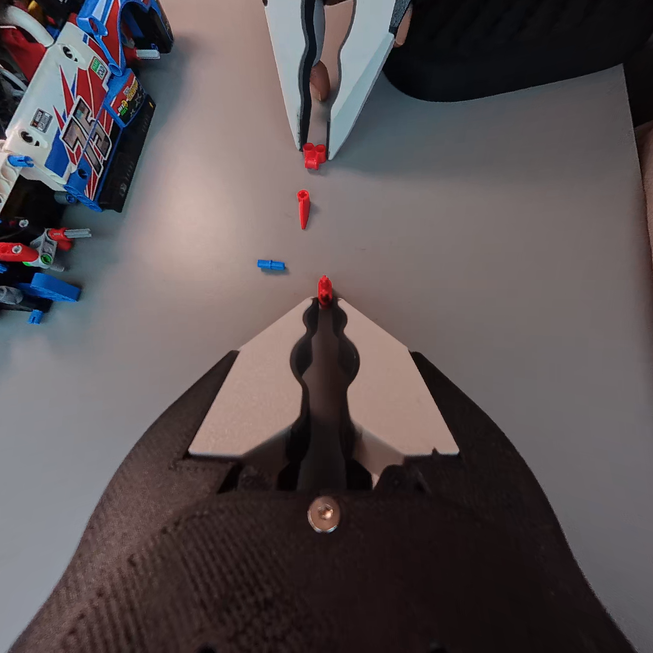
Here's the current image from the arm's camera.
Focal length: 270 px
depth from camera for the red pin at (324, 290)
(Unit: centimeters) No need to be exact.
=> Approx. 15 cm
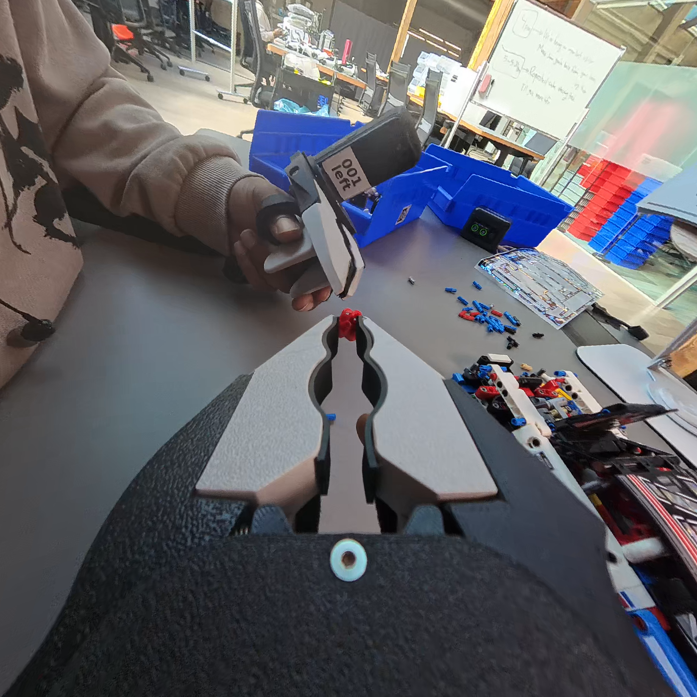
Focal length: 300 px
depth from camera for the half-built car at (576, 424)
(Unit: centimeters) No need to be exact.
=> Approx. 20 cm
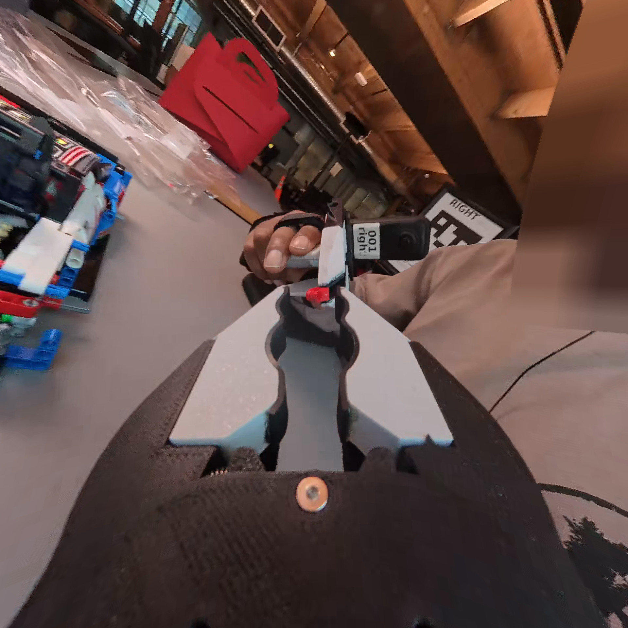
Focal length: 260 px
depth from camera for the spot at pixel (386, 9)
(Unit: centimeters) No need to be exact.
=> Approx. 297 cm
